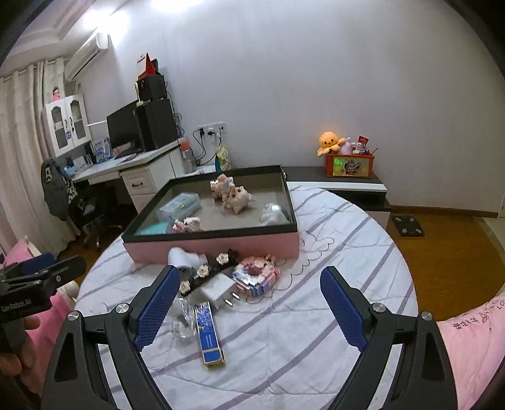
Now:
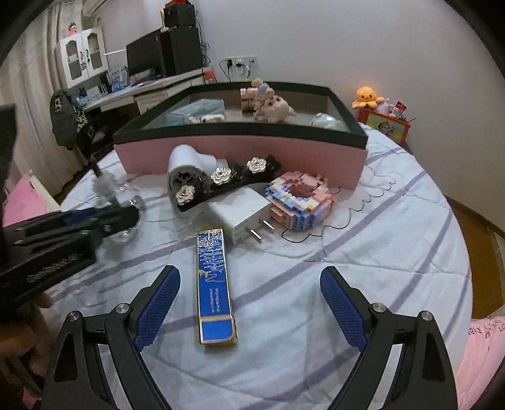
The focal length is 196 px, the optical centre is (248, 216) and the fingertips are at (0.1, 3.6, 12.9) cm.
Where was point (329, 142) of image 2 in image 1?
[270, 234]
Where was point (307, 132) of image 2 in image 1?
[253, 231]
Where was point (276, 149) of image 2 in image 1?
[237, 242]
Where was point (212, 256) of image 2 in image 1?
[204, 318]
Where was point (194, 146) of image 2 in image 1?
[183, 247]
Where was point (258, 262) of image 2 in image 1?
[232, 318]
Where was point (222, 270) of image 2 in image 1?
[211, 325]
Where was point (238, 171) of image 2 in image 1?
[213, 265]
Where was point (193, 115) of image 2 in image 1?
[177, 212]
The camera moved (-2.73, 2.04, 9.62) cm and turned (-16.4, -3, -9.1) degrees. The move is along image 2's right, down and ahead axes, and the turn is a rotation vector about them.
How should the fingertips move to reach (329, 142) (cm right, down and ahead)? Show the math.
Same point in image 1: (270, 234)
Lens distortion: too large to triangulate
Depth by eye ≈ 14.9 cm
Right of the camera ≈ 6.9 cm
Down from the camera ≈ -6.3 cm
Offset = (right, down, depth) - fingertips = (6.9, -6.3, 14.9) - (0.1, 3.6, 12.9) = (6.8, -9.9, 2.0) cm
Between the fingers? no
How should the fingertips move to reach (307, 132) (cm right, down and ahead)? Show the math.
Same point in image 1: (253, 231)
Lens distortion: too large to triangulate
Depth by eye ≈ 14.8 cm
Right of the camera ≈ 4.9 cm
Down from the camera ≈ -7.0 cm
Offset = (right, down, depth) - fingertips = (4.9, -7.0, 14.8) - (0.1, 3.6, 12.9) = (4.8, -10.6, 1.9) cm
Between the fingers? no
